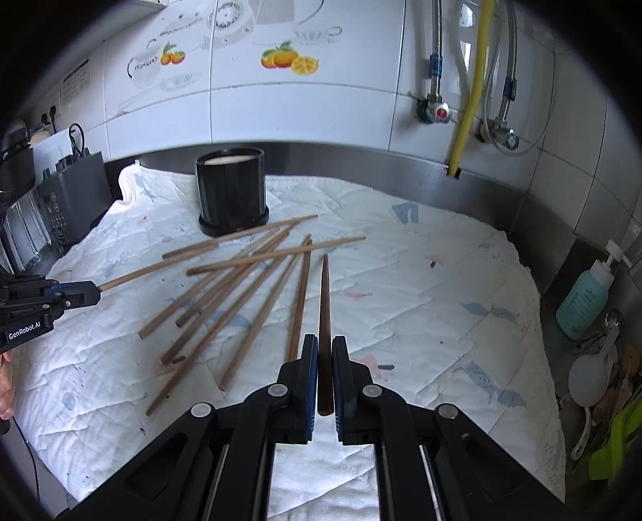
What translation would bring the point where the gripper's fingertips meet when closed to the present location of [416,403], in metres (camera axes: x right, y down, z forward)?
(0.074, 0.065, 0.039)

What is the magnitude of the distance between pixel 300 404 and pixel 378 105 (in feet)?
1.412

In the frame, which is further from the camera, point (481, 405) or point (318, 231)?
point (318, 231)

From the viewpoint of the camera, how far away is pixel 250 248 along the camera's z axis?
12.20 inches

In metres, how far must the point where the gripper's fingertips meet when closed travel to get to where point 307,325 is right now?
0.100

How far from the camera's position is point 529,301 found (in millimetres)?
250

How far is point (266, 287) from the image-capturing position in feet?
0.861

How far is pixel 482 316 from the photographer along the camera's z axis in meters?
0.246

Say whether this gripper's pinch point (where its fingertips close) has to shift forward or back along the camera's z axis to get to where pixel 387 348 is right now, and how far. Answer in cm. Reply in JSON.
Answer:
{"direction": "forward", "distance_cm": 8.3}

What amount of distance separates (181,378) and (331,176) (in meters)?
0.368

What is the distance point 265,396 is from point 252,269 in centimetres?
22.5

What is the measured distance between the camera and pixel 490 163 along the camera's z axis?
0.355m

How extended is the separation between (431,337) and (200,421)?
0.727 ft

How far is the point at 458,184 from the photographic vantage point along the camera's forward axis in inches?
14.69

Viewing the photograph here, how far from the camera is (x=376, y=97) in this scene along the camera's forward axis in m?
0.323

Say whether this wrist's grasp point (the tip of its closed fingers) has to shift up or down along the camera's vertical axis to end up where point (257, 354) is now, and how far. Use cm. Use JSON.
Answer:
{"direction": "down", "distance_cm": 2.9}

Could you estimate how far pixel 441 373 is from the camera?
0.191 m

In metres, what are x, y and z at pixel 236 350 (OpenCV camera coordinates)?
(-0.075, 0.064, 0.199)

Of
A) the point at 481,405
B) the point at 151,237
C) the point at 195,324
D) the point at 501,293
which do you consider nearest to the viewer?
the point at 481,405

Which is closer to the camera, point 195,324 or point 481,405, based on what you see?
point 481,405

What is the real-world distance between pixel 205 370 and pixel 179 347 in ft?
0.119

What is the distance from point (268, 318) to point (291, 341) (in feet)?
0.122

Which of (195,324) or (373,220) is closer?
(195,324)

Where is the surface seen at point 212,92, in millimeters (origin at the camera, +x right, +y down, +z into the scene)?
(-201, -339, 324)

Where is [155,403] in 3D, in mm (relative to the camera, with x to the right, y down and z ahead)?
(-136, 103, 146)

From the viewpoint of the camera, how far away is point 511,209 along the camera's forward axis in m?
0.380

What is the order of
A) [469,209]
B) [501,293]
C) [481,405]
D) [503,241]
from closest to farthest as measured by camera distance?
[481,405], [501,293], [503,241], [469,209]
